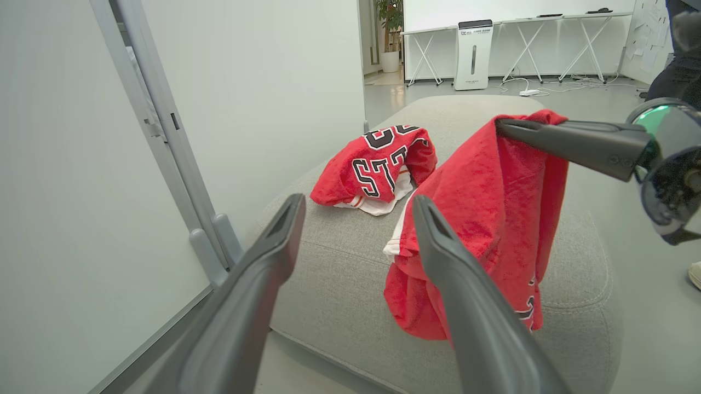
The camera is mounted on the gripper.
Comparing pixel [146, 373] and the white appliance @ [474, 54], the smaller distance from the camera belongs to pixel [146, 373].
Of the two, pixel [569, 52] and pixel [227, 40], the farther is pixel [569, 52].
For pixel [195, 25] versus pixel [73, 375], closer to the camera is pixel [73, 375].
